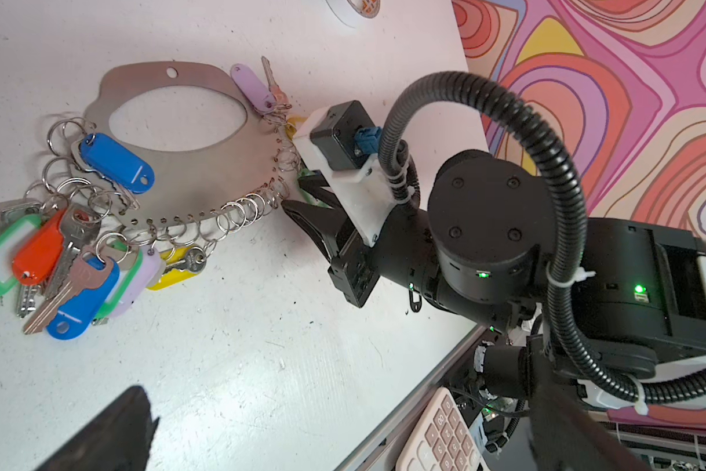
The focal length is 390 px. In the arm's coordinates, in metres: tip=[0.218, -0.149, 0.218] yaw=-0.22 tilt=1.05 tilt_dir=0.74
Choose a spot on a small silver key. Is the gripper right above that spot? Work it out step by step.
Small silver key: at (84, 276)
Spot straight below the gripper: (86, 366)
Error right in the image ≈ -0.012 m
Error up in the image ≈ 0.048 m
Image right, in the arm's axes = (cos(yaw), sin(yaw)) = (cos(-0.22), sin(-0.22)) = (0.976, -0.218)
Image up, in the arm's axes = (-sin(yaw), cos(yaw)) = (0.218, 0.976)
Move = error right · image right + error up · image up = -0.012 · (0.976, -0.218) + 0.048 · (0.218, 0.976) = (-0.001, 0.049) m
Target = tip + move = (0.218, -0.149) + (-0.001, 0.049) = (0.217, -0.100) m
Length of the move = √((-0.001)² + 0.049²) = 0.049 m
Lined up (within 0.02 m)? 0.049 ≥ 0.02, so no
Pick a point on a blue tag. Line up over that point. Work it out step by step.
Blue tag: at (108, 158)
Spot straight below the gripper: (86, 366)
Error right in the image ≈ -0.012 m (measured in the arm's xy plane; from this camera angle, the point appears right of the landing spot)
Error up in the image ≈ 0.117 m
Image right, in the arm's axes = (cos(yaw), sin(yaw)) = (cos(-0.22), sin(-0.22)) = (0.976, -0.218)
Image up, in the arm's axes = (-sin(yaw), cos(yaw)) = (0.218, 0.976)
Move = error right · image right + error up · image up = -0.012 · (0.976, -0.218) + 0.117 · (0.218, 0.976) = (0.014, 0.117) m
Target = tip + move = (0.218, -0.149) + (0.014, 0.117) = (0.232, -0.032) m
Length of the move = √(0.014² + 0.117²) = 0.118 m
Lined up before the move (within 0.02 m)? 0.118 ≥ 0.02, so no
